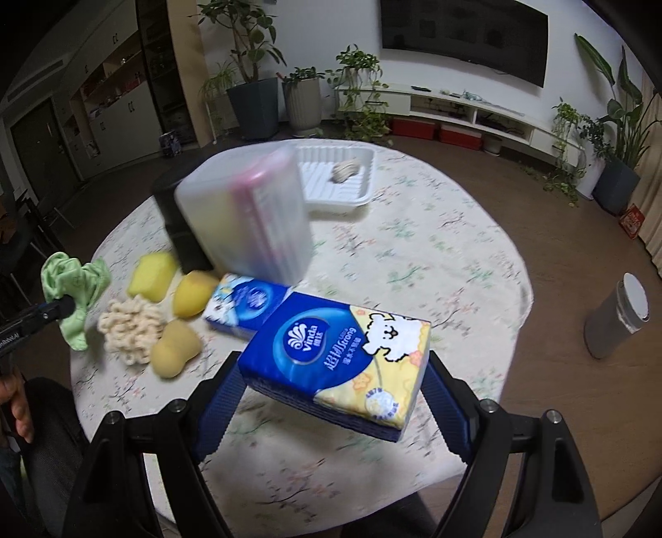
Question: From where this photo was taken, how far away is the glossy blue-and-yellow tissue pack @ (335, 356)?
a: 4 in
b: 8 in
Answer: a: 4 in

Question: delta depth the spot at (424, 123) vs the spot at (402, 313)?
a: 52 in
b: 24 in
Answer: a: 52 in

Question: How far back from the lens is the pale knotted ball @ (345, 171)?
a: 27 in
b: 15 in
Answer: b: 15 in

